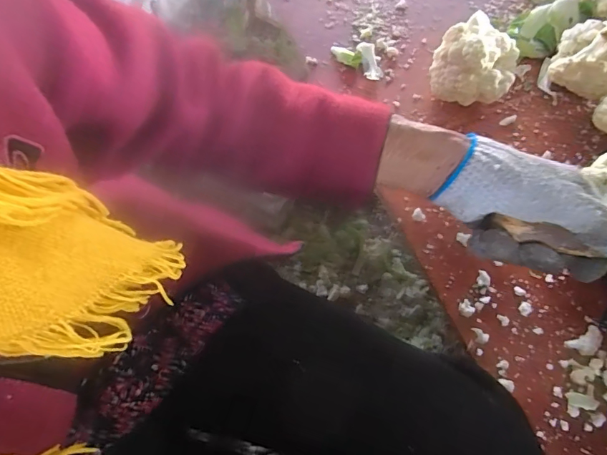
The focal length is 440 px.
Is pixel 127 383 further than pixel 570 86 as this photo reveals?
No

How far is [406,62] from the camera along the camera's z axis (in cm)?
51.3

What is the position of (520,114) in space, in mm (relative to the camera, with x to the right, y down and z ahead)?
(244, -127, 478)

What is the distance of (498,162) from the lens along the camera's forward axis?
0.292 m

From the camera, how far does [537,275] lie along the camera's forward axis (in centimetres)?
39.7

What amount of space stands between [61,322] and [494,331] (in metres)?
0.340

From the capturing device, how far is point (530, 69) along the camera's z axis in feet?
1.643

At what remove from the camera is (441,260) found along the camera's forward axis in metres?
0.402

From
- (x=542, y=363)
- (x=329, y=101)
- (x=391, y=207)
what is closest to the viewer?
(x=329, y=101)

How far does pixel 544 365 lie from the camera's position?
1.191 feet

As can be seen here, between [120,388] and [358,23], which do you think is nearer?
[120,388]

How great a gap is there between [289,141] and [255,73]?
0.058 metres

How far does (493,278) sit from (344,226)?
0.404 metres

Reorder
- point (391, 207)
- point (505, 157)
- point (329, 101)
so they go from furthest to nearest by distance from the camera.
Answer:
point (391, 207) → point (329, 101) → point (505, 157)

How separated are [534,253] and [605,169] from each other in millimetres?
135

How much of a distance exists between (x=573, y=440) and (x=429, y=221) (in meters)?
0.217

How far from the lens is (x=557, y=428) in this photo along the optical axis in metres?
0.343

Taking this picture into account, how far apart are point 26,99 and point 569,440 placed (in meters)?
0.425

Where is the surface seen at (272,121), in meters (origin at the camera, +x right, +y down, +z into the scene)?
(-0.022, -0.079, 0.327)

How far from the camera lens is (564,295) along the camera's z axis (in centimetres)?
38.9

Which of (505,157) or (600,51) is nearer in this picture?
(505,157)

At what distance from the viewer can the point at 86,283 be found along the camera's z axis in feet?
0.543

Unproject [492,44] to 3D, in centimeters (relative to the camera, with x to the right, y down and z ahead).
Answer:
(19.4, -18.7, 43.7)
